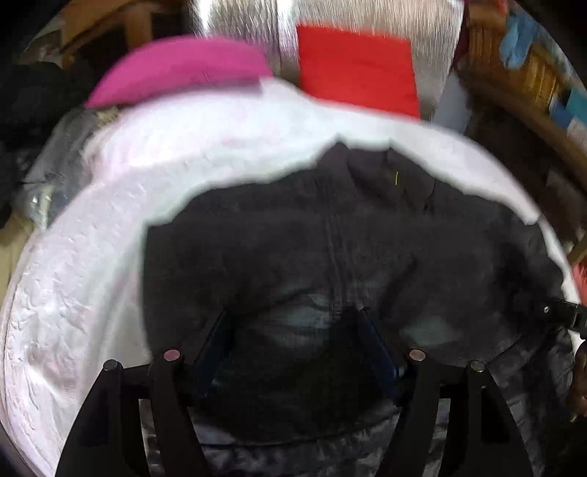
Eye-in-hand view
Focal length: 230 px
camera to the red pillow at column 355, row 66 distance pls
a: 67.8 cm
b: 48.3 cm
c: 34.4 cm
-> b: 48.3 cm
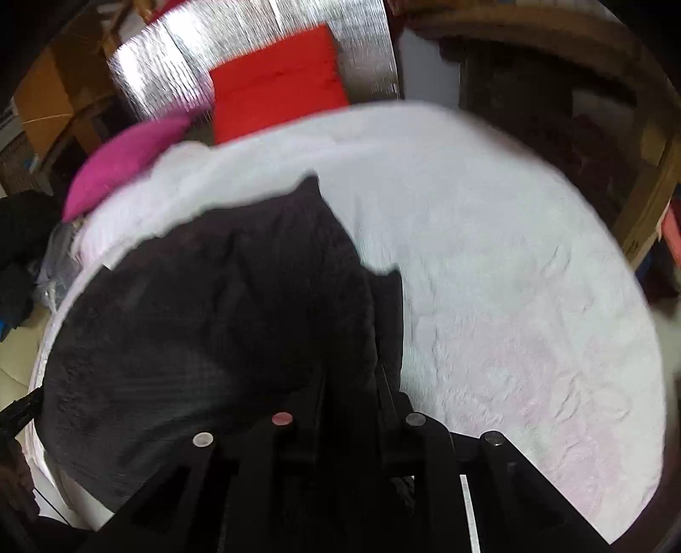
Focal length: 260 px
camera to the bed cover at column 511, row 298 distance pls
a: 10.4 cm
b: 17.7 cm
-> b: 17.7 cm
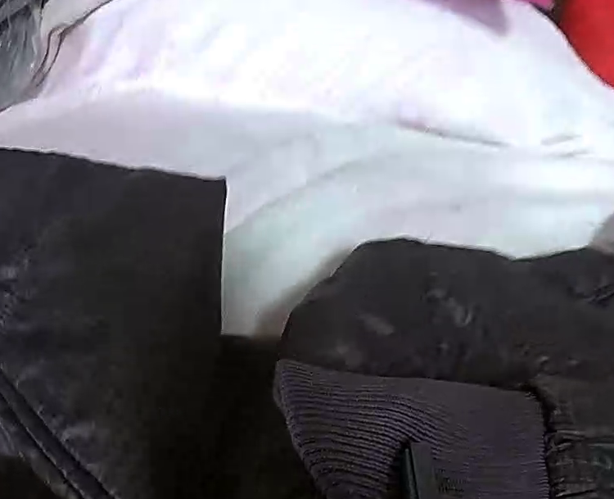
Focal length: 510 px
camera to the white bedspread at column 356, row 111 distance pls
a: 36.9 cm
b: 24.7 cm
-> a: 36.9 cm
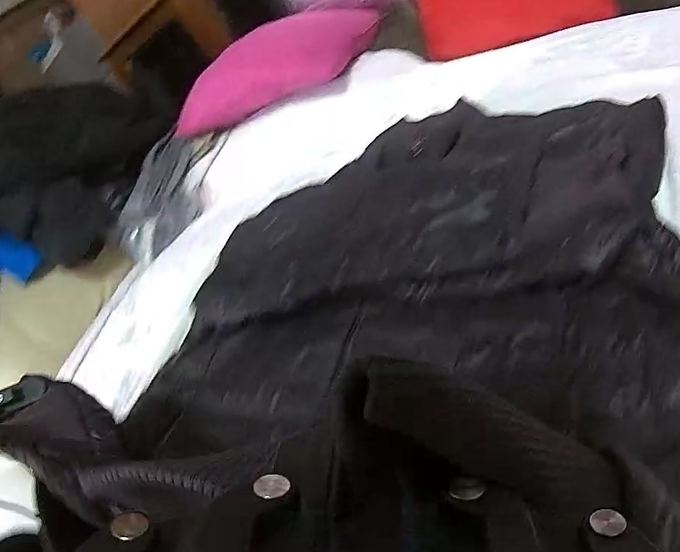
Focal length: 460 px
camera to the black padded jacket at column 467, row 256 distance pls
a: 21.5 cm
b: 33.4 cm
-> b: 33.4 cm
